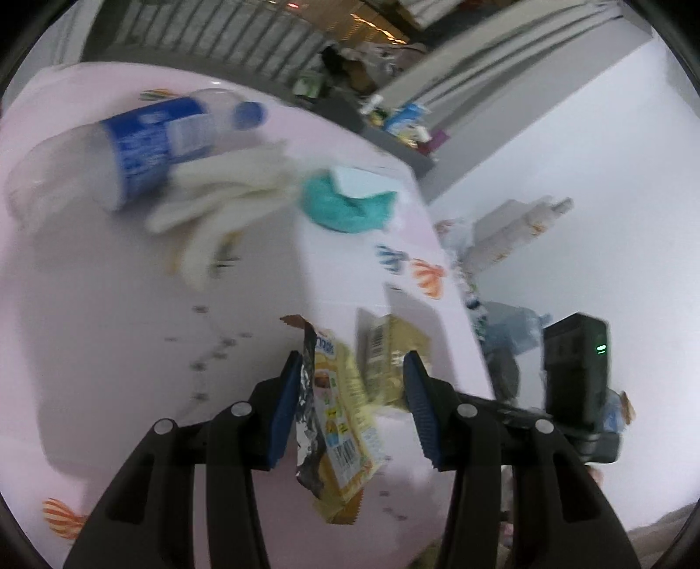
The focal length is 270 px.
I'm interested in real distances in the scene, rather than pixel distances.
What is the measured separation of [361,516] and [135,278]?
0.211 meters

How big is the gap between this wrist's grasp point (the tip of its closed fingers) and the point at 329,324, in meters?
0.079

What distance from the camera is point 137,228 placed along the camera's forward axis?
0.134 meters

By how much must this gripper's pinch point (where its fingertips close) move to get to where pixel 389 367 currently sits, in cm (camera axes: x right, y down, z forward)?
(2.8, 1.6, 5.4)

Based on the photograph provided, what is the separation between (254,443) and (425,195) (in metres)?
1.604

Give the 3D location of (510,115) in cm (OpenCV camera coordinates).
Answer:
(87.5, -97.8, 102.4)

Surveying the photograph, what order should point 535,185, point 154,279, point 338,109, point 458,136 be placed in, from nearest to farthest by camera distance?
point 154,279
point 338,109
point 458,136
point 535,185

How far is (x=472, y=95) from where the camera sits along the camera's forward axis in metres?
1.139

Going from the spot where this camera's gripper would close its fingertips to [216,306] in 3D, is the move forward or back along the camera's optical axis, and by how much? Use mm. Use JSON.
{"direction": "forward", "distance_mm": 23}

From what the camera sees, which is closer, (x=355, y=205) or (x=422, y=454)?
(x=422, y=454)

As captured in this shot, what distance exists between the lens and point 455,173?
1.319 meters

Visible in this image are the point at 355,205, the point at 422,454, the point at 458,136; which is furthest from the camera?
the point at 458,136

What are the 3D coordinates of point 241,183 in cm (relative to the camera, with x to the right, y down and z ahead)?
(-6.3, -6.6, 14.0)

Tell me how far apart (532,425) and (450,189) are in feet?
5.067

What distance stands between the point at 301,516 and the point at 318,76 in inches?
93.81

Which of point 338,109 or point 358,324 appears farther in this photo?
point 338,109

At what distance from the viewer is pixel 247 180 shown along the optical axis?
139mm

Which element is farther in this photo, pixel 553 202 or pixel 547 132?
pixel 553 202

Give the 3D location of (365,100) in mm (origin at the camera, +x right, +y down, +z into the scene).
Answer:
(70, -840, 942)

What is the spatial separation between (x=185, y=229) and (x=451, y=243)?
170.5 cm

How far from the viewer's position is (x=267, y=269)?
19.3cm

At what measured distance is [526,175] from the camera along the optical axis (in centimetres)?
133.6

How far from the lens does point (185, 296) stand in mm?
142

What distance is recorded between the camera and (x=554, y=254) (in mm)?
1347

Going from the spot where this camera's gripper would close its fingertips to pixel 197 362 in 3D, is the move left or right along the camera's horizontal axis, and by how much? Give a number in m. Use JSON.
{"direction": "left", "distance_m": 0.085}

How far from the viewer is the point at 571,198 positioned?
1.244m

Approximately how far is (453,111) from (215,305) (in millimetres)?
1724
